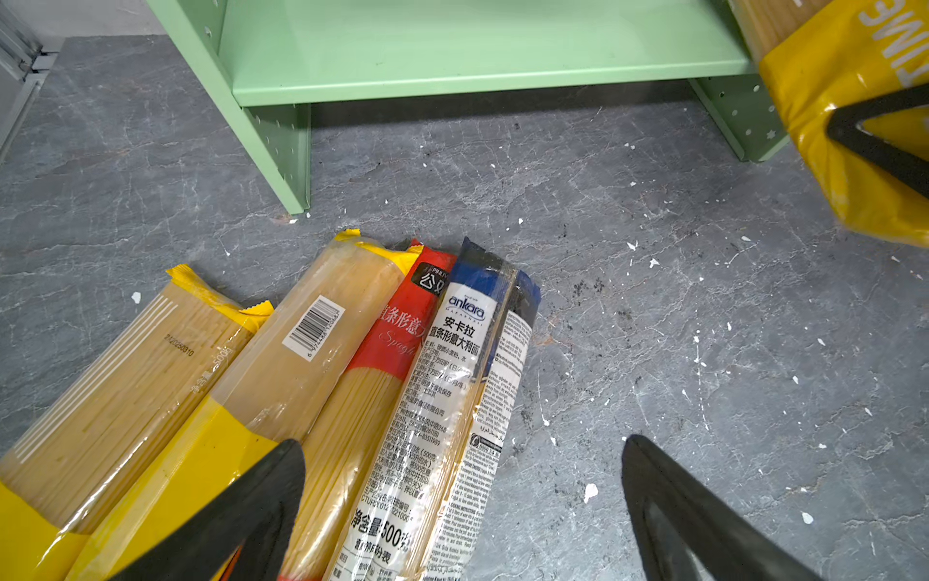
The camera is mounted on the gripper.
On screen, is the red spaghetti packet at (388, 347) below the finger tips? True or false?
False

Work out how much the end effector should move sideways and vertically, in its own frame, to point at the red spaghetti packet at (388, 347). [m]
Left 0.052 m; down 0.059 m

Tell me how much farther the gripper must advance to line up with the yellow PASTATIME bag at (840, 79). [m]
0.166 m

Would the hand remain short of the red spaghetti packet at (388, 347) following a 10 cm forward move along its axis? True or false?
True

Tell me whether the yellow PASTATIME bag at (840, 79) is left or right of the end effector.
Right

